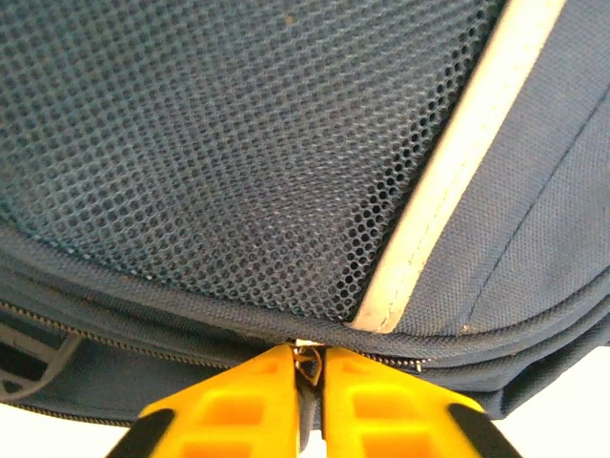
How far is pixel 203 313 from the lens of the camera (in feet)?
0.25

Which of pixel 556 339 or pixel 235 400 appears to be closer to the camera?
pixel 235 400

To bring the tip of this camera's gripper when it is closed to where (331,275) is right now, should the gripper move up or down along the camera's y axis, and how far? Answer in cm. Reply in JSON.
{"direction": "up", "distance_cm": 2.4}

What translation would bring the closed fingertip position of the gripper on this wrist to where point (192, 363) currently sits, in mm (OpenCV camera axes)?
(-35, 5, 14)

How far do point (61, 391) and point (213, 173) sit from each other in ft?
0.31

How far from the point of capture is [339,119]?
0.07m

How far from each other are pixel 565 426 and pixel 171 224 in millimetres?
232

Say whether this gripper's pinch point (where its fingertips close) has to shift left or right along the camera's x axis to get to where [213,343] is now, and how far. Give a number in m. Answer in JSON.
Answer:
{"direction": "left", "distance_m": 0.026}

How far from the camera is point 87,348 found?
0.354 feet

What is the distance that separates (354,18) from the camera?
0.06m

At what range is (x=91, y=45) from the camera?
60 millimetres

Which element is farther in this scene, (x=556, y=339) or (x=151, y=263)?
(x=556, y=339)

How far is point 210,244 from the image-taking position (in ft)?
0.25

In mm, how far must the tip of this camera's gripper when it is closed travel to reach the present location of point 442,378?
40

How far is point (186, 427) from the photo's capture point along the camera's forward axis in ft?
0.20

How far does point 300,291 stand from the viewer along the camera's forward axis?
81mm

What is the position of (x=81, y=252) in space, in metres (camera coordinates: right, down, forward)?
(-0.042, 0.005, 0.070)

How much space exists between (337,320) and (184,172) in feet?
0.15

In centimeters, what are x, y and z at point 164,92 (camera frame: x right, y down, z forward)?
(-2.4, -2.3, 6.4)

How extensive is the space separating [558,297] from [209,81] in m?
0.10

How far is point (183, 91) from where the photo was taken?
6.5 cm

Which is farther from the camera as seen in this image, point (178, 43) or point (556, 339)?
point (556, 339)

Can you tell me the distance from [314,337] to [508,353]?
6.5cm

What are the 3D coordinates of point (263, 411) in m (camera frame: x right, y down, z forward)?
(-0.007, 0.032, 0.064)

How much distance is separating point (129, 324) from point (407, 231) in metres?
0.07
